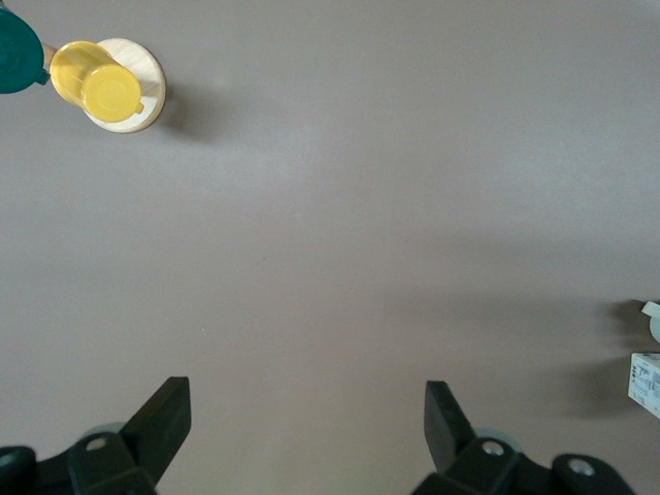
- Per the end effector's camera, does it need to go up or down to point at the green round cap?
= up
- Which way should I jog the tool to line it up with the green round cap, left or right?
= left
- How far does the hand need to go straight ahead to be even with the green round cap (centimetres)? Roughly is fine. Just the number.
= 19
